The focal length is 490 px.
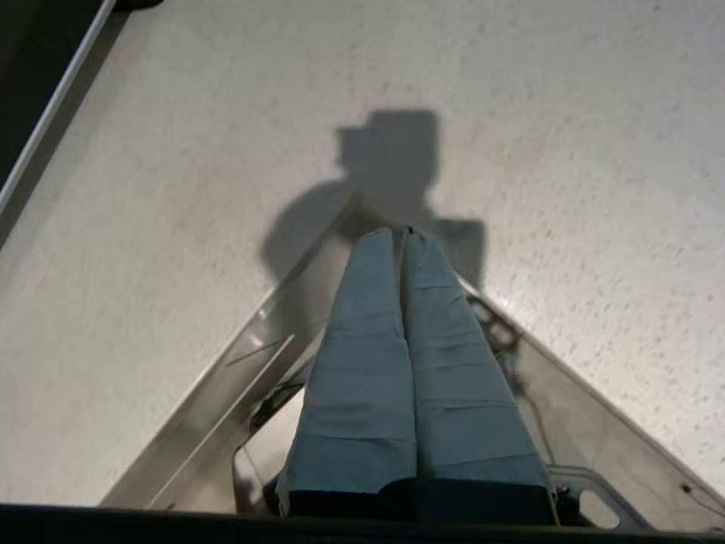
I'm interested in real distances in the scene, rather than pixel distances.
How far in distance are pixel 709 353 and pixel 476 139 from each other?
8.24 inches

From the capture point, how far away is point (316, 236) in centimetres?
35.8

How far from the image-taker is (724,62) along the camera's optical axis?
1.059ft

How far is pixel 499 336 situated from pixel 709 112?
20.2cm

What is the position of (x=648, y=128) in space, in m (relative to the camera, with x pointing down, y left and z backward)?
(-0.097, -0.192, -0.329)

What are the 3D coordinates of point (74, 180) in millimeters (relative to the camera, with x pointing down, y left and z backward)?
(-74, 234, -382)

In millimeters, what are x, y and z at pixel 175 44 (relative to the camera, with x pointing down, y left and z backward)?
(-178, 147, -372)

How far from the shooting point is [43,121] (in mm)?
346

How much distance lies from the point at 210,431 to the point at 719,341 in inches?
14.32

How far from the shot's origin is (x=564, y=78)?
337 millimetres

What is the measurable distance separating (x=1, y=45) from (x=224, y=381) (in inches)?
10.47

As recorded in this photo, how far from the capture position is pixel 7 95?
0.312 m

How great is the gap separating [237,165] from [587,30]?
0.266 m

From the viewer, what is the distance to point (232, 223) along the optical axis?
0.365 meters

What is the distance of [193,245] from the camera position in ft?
1.210

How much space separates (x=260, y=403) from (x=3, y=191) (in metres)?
0.248

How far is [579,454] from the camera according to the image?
334mm

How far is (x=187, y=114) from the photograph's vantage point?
1.214 ft
